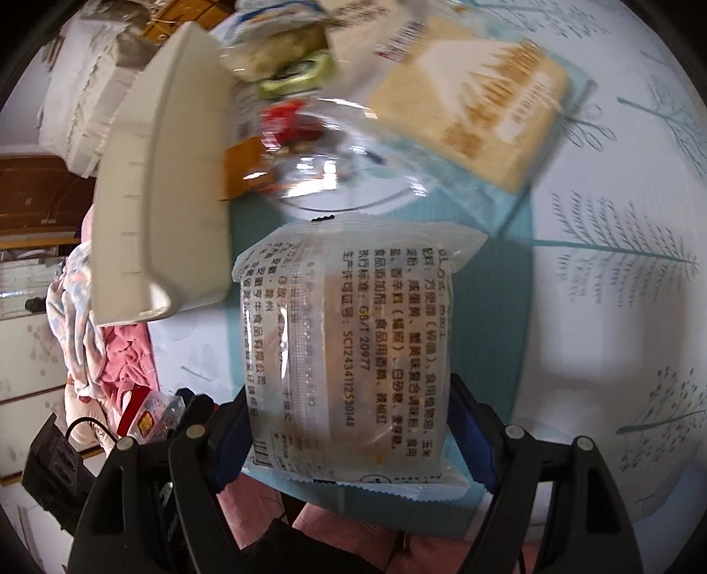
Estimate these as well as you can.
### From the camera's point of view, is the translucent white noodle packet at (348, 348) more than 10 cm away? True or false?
false

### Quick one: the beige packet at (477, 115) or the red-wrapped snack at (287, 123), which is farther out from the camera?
red-wrapped snack

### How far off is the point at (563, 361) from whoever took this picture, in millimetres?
117

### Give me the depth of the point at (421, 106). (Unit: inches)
4.2

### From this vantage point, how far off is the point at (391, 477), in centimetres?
8.2

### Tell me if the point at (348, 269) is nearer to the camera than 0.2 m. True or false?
true

